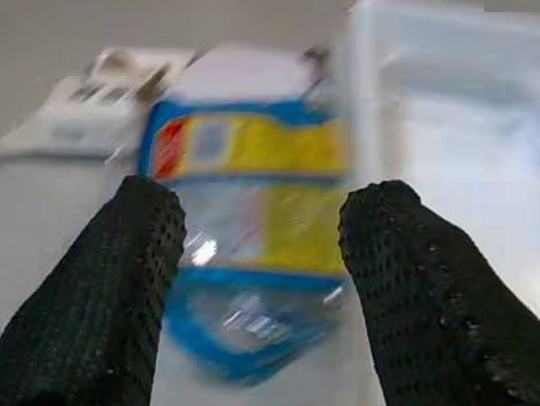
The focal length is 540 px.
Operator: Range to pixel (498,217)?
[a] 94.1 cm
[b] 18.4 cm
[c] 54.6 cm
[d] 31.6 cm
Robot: [b] 18.4 cm
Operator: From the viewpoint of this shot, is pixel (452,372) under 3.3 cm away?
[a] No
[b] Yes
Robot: [a] No
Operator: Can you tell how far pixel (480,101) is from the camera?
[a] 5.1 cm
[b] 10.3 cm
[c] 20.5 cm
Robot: [c] 20.5 cm
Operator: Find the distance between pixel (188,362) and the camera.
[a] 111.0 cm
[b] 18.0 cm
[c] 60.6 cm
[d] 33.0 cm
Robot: [b] 18.0 cm
